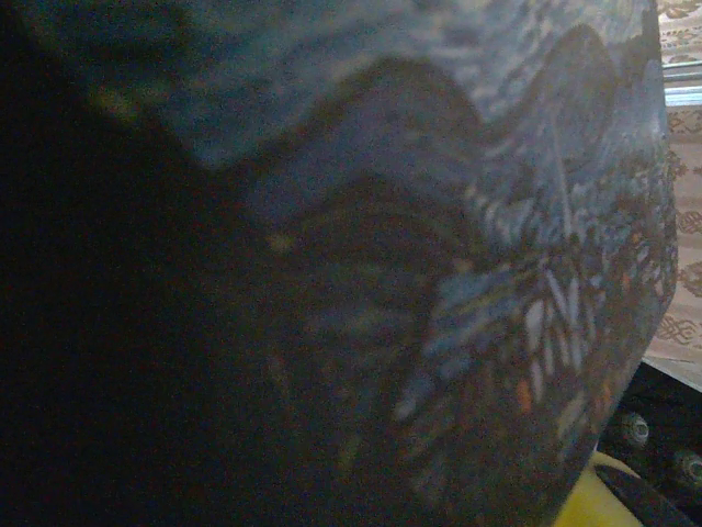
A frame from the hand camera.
Could you work out the distance between pixel (664, 416) and pixel (668, 343), in cm?
Answer: 53.0 centimetres
Could you work out the distance between pixel (644, 419) and pixel (684, 100), in cm?
Answer: 64.3 centimetres
Could you work out the distance between pixel (681, 113) and pixel (667, 453), in cm?
Answer: 64.7 centimetres
Looking at this photo, is pixel (684, 100) farther from the camera than pixel (667, 453)?
Answer: yes
